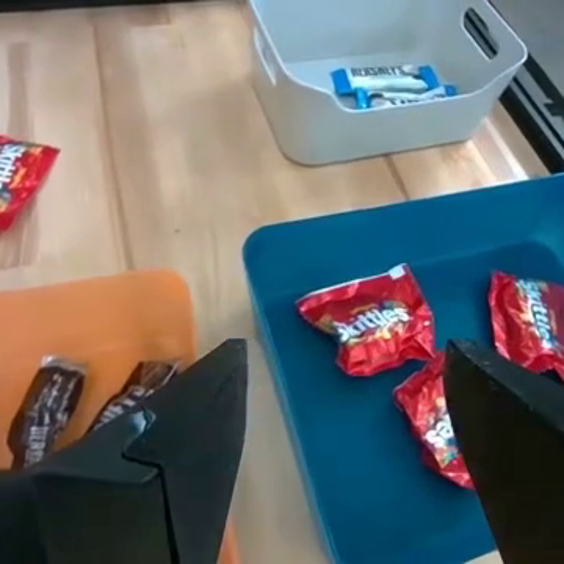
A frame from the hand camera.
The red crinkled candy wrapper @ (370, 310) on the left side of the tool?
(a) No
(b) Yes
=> (a) No
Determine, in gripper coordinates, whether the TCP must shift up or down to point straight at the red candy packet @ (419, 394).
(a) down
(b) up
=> (a) down
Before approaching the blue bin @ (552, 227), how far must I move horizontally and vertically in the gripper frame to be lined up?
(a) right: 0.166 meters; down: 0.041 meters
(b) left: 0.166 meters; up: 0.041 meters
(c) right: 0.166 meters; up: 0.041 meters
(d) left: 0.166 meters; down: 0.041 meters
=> (a) right: 0.166 meters; down: 0.041 meters
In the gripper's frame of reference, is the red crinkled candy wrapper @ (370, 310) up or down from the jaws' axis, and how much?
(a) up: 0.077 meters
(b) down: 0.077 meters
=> (b) down: 0.077 meters
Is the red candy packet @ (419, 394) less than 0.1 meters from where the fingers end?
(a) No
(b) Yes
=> (a) No
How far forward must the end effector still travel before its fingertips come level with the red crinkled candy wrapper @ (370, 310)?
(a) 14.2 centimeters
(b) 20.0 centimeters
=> (b) 20.0 centimeters
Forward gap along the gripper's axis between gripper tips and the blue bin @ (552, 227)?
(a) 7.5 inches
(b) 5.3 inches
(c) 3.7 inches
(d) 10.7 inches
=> (d) 10.7 inches
